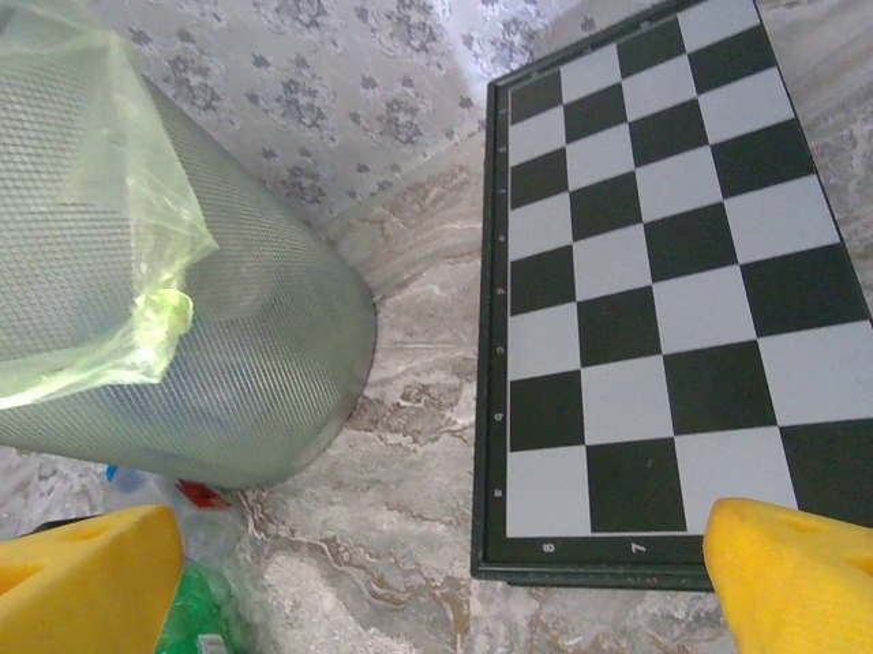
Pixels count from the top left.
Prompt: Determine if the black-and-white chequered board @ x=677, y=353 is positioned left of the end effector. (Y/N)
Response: N

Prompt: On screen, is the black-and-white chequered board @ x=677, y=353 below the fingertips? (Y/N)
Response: N.

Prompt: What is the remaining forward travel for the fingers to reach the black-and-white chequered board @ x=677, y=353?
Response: The remaining forward travel before the fingers are even with the black-and-white chequered board @ x=677, y=353 is 5.8 inches.

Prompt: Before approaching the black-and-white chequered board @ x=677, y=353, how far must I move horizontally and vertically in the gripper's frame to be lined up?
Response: To line the gripper up with the black-and-white chequered board @ x=677, y=353 in its own frame, it should move 4.3 inches right and 1.7 inches down.

